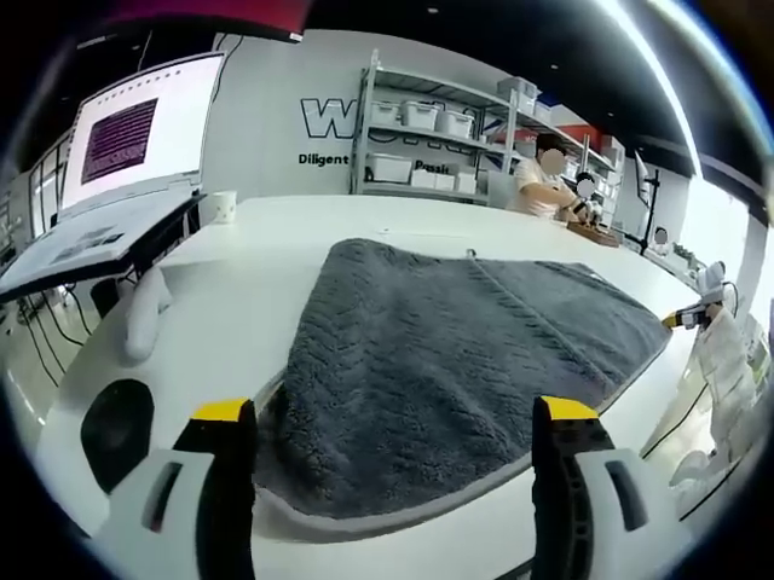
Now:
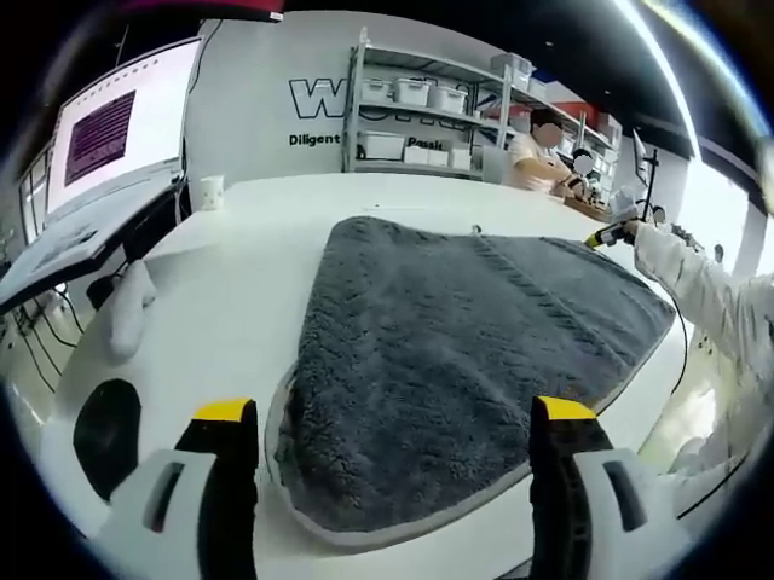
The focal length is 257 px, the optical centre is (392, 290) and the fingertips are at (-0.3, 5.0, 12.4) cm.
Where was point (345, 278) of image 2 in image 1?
[337, 295]
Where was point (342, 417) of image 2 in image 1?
[322, 416]
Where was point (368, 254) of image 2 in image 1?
[361, 274]
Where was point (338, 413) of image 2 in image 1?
[318, 412]
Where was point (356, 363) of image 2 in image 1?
[340, 370]
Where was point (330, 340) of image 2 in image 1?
[318, 348]
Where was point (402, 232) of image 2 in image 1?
[396, 254]
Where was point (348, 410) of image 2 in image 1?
[329, 410]
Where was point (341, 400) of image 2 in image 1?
[323, 401]
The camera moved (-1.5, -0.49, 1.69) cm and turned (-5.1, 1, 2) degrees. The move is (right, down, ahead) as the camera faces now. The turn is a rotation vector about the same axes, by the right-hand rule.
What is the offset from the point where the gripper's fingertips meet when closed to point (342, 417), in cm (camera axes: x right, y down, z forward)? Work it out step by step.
In image 1: (322, 416)
Lens distortion: too large to triangulate
Depth by eye ≈ 13.2 cm
Right of the camera ≈ -2.8 cm
Down from the camera ≈ 7.2 cm
Offset = (right, down, depth) − fingertips = (-2.8, 7.2, 13.2) − (-0.3, 5.0, 12.4) = (-2.5, 2.2, 0.8) cm
If I closed now, would that point be between the fingertips? no
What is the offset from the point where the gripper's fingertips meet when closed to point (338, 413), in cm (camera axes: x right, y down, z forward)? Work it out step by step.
In image 1: (318, 412)
Lens distortion: too large to triangulate
Depth by eye ≈ 13.3 cm
Right of the camera ≈ -3.1 cm
Down from the camera ≈ 7.1 cm
Offset = (right, down, depth) − fingertips = (-3.1, 7.1, 13.3) − (-0.3, 5.0, 12.4) = (-2.8, 2.1, 0.9) cm
If I closed now, would that point be between the fingertips? no
